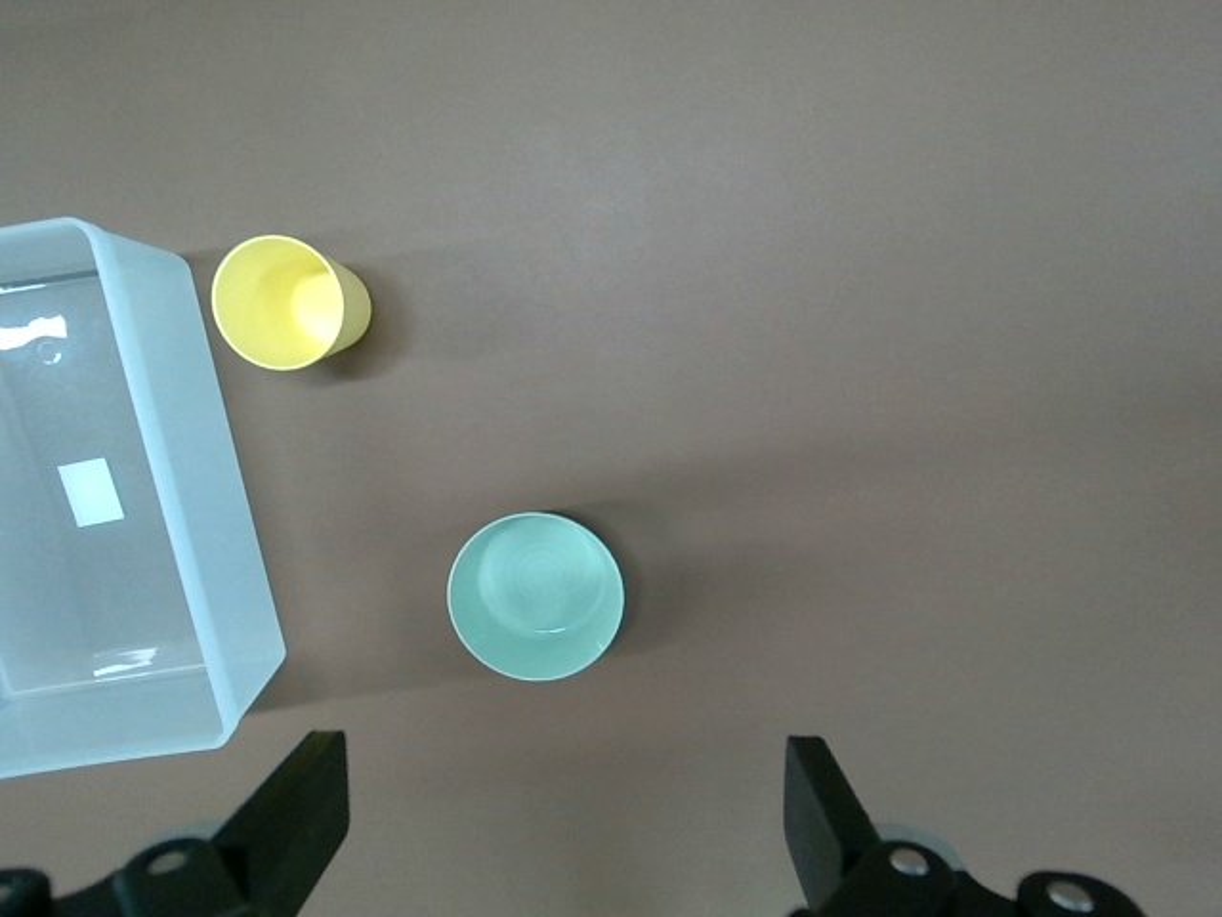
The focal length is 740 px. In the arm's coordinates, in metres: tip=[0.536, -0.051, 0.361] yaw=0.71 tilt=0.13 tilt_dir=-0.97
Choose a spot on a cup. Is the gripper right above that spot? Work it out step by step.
Cup: pixel (291, 306)
Where the gripper would land: (609, 443)
Error right in the image ≈ -0.214 m
Error up in the image ≈ 0.099 m
Image right, in the arm's axes = (cos(yaw), sin(yaw)) = (cos(0.71), sin(0.71)) = (0.758, 0.652)
Image up, in the arm's axes = (-sin(yaw), cos(yaw)) = (-0.652, 0.758)
Move = error right × image right + error up × image up = -0.214 × (0.758, 0.652) + 0.099 × (-0.652, 0.758) = (-0.227, -0.064) m
New position = tip + move = (0.536, -0.051) + (-0.227, -0.064) = (0.309, -0.115) m
Length of the move = √((-0.227)² + (-0.064)²) = 0.236 m
Lined up (within 0.02 m)? 0.236 ≥ 0.02, so no
